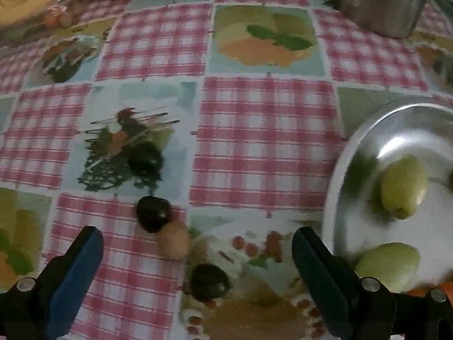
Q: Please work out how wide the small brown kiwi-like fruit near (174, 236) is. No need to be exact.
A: 22 mm
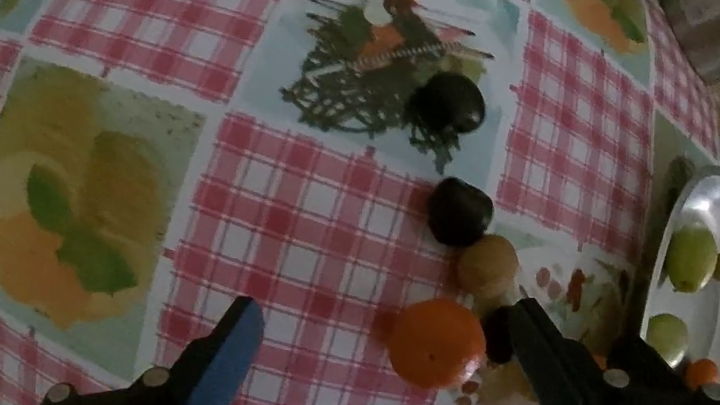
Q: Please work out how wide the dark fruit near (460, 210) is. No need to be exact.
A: 26 mm
